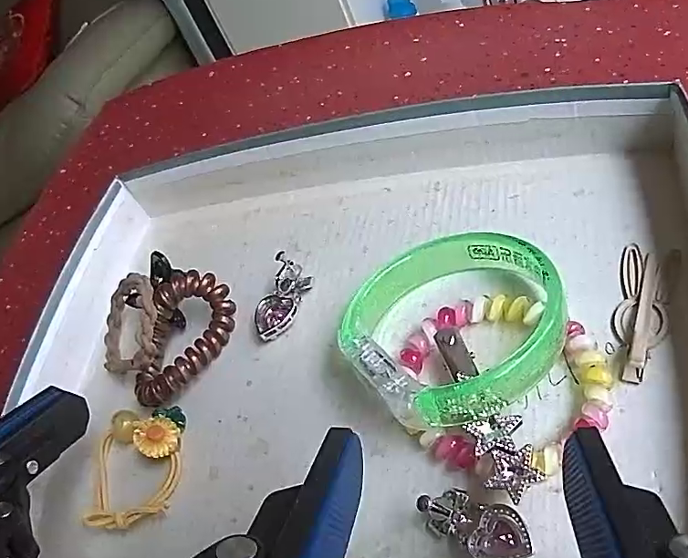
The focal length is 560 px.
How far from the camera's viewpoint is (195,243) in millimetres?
291

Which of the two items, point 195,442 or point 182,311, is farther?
point 182,311

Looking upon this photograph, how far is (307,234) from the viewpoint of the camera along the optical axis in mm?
259

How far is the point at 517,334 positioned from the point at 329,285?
84 mm

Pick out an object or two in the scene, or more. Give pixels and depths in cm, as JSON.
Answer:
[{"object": "heart pendant", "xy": [489, 529], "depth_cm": 14.7}]

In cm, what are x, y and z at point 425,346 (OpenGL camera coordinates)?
(2.8, -2.3, -18.9)

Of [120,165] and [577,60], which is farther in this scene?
[120,165]

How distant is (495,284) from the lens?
7.90 inches

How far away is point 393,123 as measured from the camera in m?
0.241

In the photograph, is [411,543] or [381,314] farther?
[381,314]

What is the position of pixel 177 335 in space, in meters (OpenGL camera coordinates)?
(-0.078, -0.025, -0.253)

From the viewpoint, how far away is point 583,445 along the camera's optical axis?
9.8cm

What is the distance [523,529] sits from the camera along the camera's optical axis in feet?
0.462

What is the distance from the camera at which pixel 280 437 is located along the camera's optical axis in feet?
0.652

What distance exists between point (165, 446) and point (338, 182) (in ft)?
0.480

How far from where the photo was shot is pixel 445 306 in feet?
0.671

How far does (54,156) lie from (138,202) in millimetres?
683

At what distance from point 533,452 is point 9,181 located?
1.053 metres
